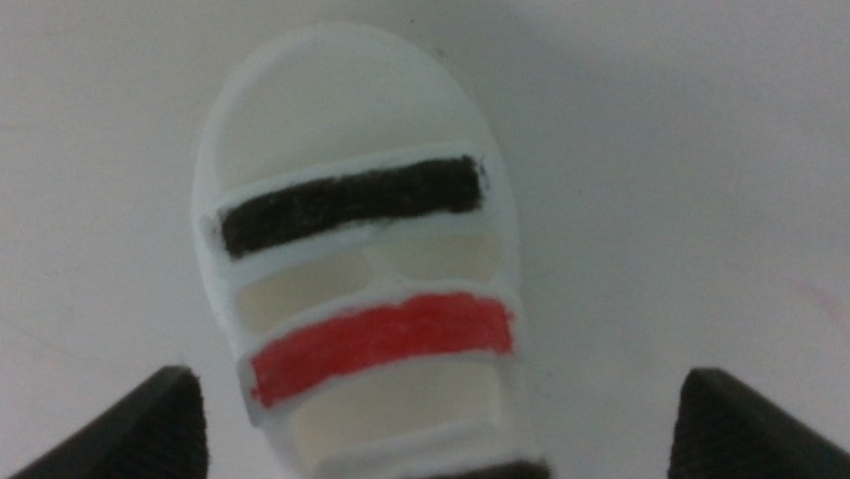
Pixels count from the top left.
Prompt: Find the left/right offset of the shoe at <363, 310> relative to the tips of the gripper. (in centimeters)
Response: 1.3 centimeters to the left

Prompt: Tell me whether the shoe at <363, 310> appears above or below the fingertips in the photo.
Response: above

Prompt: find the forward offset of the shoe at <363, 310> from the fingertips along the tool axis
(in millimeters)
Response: 10 millimeters

